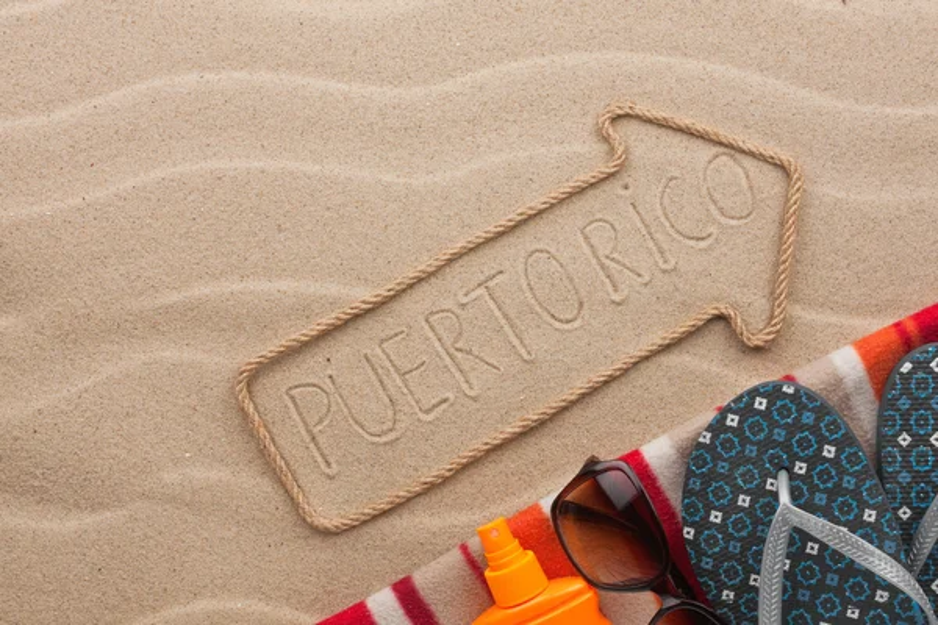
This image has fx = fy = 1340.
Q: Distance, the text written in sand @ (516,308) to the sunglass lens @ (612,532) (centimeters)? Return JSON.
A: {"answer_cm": 12.9}
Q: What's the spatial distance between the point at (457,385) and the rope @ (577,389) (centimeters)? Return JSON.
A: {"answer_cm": 6.3}
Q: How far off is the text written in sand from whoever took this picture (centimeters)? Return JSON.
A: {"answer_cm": 70.3}
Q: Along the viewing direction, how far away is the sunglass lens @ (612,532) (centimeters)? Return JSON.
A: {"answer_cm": 65.1}
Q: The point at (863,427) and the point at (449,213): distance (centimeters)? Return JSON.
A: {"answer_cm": 24.1}
